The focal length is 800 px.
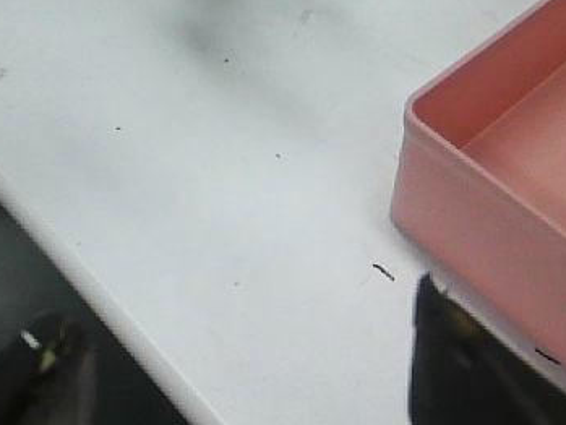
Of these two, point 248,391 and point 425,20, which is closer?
point 248,391

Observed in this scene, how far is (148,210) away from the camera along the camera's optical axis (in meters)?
0.489

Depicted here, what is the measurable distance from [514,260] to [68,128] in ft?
0.938

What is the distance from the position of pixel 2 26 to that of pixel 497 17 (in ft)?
1.205

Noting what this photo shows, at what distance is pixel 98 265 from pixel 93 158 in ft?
0.255

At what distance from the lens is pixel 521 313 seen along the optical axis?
454 mm

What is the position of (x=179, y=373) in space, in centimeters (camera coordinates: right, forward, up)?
(-5.6, 43.6, -8.6)

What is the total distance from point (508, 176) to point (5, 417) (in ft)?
1.556

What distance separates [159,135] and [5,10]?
0.531ft

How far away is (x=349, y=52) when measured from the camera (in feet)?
1.895

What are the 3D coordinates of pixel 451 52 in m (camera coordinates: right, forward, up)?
(0.123, 0.585, 0.117)

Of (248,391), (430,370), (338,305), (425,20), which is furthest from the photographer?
(425,20)

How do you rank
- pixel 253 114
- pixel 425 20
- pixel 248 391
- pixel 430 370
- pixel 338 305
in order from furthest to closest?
pixel 425 20 > pixel 253 114 > pixel 338 305 > pixel 248 391 > pixel 430 370

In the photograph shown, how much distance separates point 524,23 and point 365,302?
0.185 metres

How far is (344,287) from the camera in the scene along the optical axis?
47.5 cm

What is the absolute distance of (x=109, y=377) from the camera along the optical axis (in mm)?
1195

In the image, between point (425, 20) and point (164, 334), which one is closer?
point (164, 334)

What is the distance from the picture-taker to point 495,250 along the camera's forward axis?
1.421ft

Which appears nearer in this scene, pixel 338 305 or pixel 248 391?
pixel 248 391

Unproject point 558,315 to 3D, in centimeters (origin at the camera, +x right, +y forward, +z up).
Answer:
(14.1, 42.9, -5.2)

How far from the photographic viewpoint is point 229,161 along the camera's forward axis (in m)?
0.515

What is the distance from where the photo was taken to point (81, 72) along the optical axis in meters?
0.542

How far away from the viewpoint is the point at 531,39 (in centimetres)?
49.1
